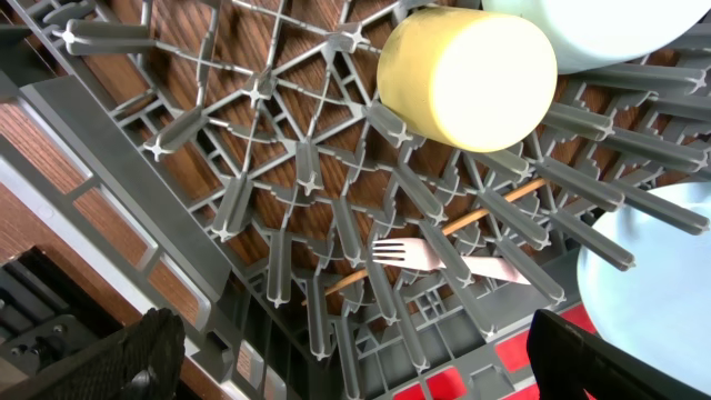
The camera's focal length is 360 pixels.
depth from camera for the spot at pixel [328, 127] 255 millimetres
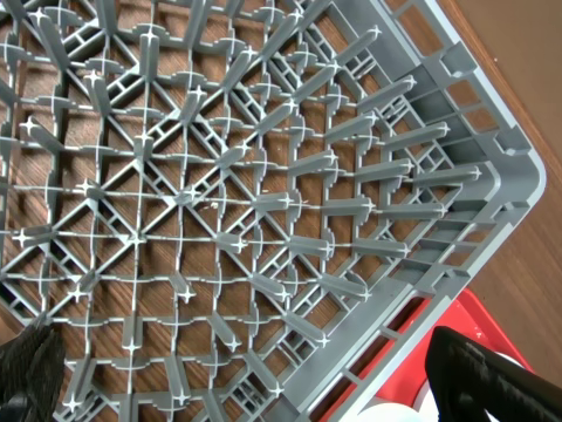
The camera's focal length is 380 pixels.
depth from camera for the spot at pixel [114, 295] 328 millimetres
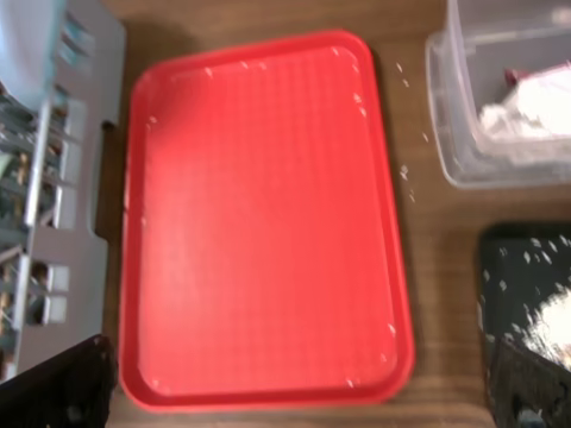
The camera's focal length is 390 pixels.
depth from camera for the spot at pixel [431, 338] 367 millimetres
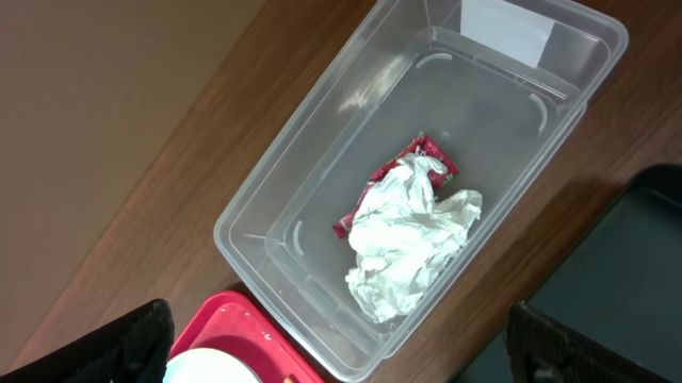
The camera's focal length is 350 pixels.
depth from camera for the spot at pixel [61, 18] 333 millimetres
